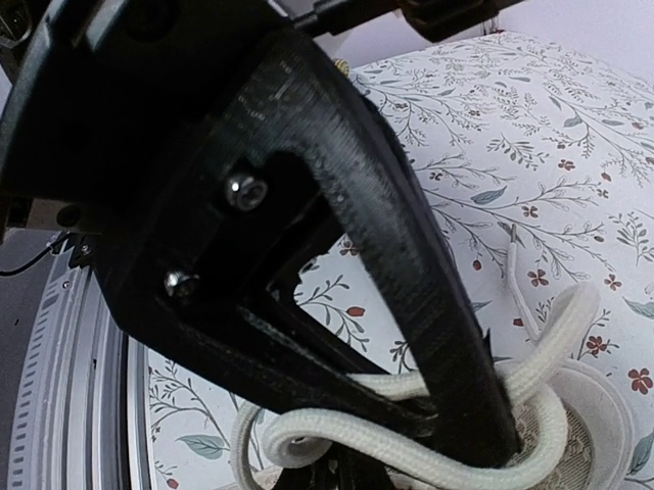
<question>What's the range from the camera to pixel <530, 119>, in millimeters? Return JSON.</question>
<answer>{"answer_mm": 315}</answer>
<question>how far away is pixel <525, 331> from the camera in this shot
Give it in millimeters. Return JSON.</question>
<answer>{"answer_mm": 173}</answer>
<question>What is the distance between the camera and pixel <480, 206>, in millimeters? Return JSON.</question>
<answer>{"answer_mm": 248}</answer>
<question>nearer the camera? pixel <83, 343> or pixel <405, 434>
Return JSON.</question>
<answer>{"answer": "pixel <405, 434>"}</answer>
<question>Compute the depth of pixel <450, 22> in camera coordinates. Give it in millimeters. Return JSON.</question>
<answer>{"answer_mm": 65}</answer>
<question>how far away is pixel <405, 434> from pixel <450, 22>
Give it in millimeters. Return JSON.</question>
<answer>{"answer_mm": 85}</answer>
